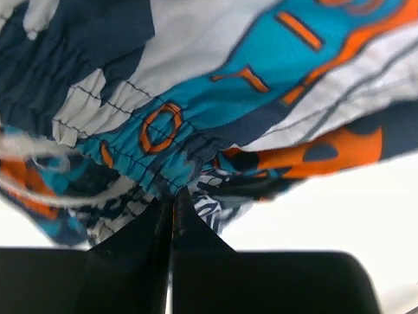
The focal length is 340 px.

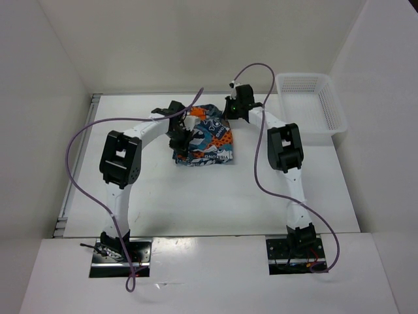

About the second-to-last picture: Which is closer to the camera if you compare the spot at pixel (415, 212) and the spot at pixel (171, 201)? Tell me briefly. The spot at pixel (171, 201), by the look of it.
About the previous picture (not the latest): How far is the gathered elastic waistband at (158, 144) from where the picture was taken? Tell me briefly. Roughly 12.1 centimeters from the viewpoint.
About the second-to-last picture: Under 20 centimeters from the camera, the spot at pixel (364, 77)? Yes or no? yes
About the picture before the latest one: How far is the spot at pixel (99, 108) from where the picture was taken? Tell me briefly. Roughly 10.5 centimeters.
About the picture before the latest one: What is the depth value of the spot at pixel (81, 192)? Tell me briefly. Close to 12.2 centimeters.
